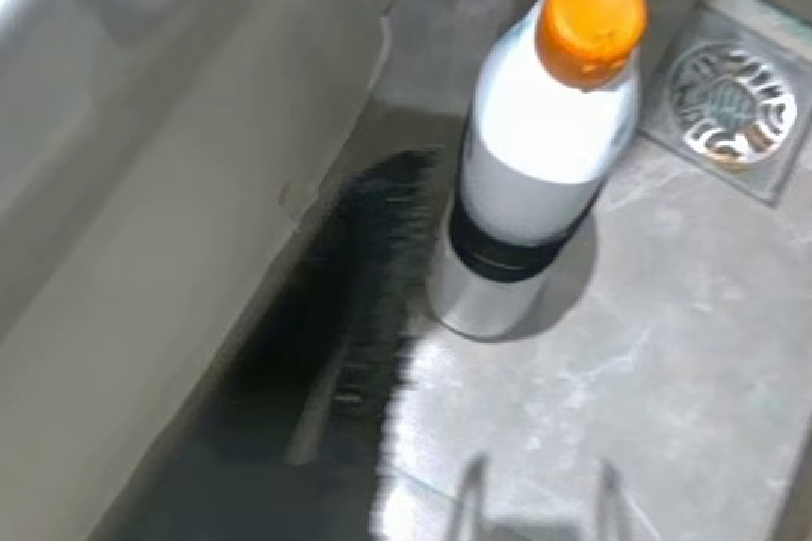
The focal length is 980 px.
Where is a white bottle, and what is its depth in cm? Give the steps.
Position in the image: (555, 103)
Edge pixels: (466, 130), (608, 169)
Size in pixels = √((608 - 466)² + (169 - 130)²) = 147 px
Real size ≈ 5.1 cm
Distance = focal length · real size / size in pixels = 980 · 5.1 / 147 = 34.0 cm
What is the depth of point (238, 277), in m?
0.525
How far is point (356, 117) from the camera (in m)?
0.567
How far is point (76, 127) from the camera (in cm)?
13.5
